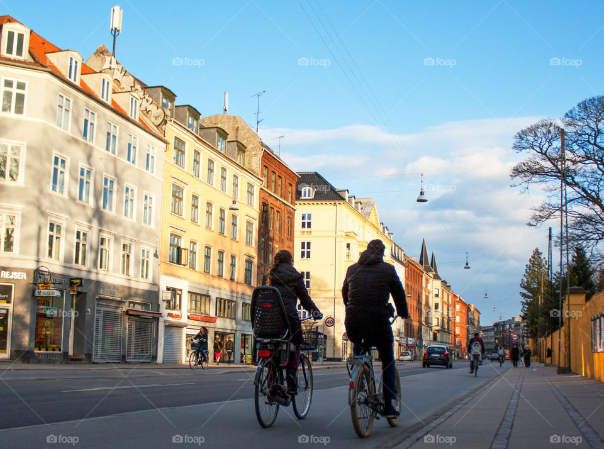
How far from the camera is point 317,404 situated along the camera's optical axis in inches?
430

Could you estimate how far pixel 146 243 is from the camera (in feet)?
118

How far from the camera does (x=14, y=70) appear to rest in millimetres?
27688

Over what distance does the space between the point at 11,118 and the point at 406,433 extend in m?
25.0

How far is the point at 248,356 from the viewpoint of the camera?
46906 millimetres

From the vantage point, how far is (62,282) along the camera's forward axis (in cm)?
2869

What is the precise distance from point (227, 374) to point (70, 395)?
558 inches

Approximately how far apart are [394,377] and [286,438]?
1.52 meters

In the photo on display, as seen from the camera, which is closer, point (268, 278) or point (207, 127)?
point (268, 278)

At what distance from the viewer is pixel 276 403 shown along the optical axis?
7590mm

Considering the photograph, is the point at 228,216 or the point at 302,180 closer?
the point at 228,216

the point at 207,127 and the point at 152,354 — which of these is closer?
the point at 152,354

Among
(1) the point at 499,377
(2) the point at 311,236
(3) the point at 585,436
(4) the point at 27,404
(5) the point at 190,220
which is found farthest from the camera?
(2) the point at 311,236

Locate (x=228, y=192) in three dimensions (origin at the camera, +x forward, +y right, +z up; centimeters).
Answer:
(4634, -522, 224)

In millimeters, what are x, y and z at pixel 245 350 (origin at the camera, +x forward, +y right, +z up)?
(48250, -4185, -9272)

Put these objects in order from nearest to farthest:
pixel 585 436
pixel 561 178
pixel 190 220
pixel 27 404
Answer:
1. pixel 585 436
2. pixel 27 404
3. pixel 561 178
4. pixel 190 220

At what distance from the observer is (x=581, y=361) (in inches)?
1092

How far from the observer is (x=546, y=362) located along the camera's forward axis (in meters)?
57.9

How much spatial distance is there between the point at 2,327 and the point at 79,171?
784 cm

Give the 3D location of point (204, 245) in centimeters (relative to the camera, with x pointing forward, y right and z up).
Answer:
(4262, -631, -137)

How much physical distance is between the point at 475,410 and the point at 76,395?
6.42 metres

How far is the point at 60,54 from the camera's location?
3083 cm

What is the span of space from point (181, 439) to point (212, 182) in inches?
1501
